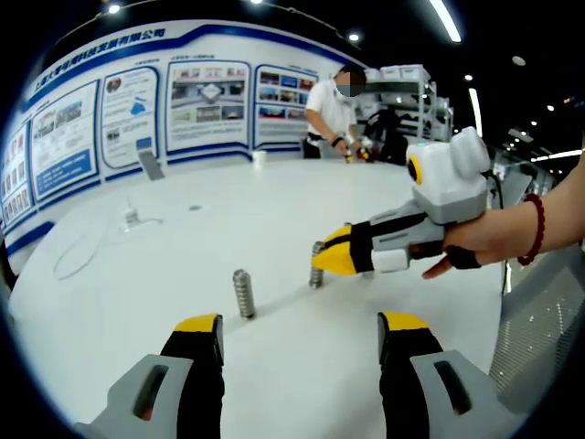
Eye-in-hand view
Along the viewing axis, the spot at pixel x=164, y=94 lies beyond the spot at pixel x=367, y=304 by 1.1 metres.
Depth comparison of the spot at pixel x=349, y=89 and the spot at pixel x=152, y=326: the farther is the spot at pixel x=349, y=89.
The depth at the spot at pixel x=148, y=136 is 1.4 metres.
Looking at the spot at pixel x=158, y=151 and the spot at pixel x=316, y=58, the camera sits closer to the spot at pixel x=158, y=151.
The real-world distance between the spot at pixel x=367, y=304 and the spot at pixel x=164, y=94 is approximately 2.3 metres.
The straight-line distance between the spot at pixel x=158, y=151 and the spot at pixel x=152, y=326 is 2.1 metres.
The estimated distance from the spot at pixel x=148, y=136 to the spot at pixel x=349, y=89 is 1.9 metres.
